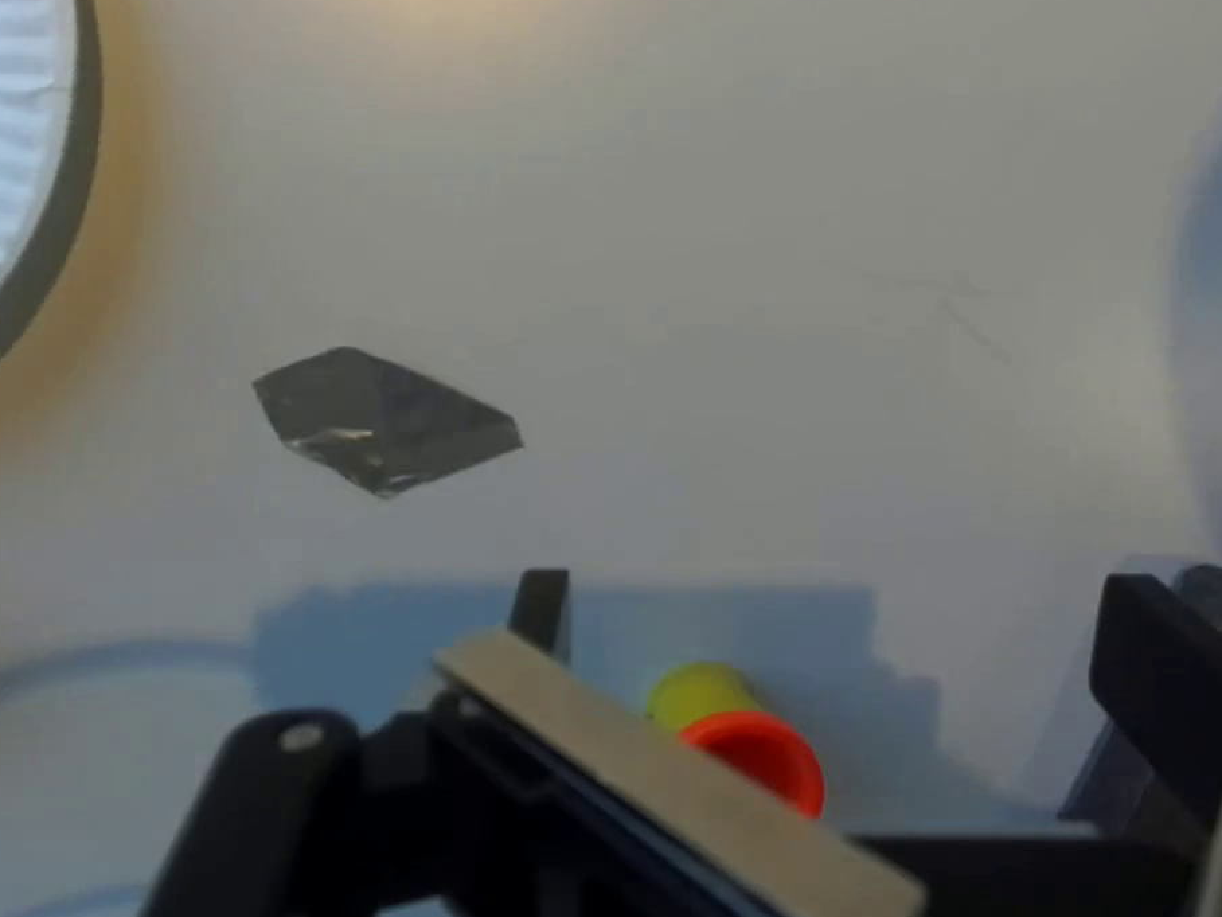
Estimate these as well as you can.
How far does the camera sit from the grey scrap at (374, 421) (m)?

Somewhere near 0.289 meters.

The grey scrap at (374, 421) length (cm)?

Looks like 6.2 centimeters.

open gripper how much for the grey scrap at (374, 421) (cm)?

It's about 3.8 centimeters across.

